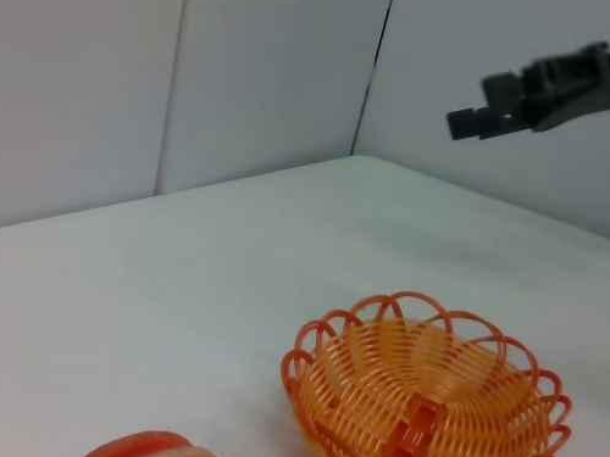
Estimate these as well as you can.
Can you tell how far point (511, 34) is from the camera?
(A) 54.4 cm
(B) 81.7 cm
(B)

Out of the basket at (458, 382) and point (265, 54), which is closer in?
(A) point (265, 54)
(B) the basket at (458, 382)
(B)

If I'm looking through this camera, how far away is point (249, 422)?
(A) 18.5 cm
(B) 36.1 cm
(C) 70.5 cm
(B)

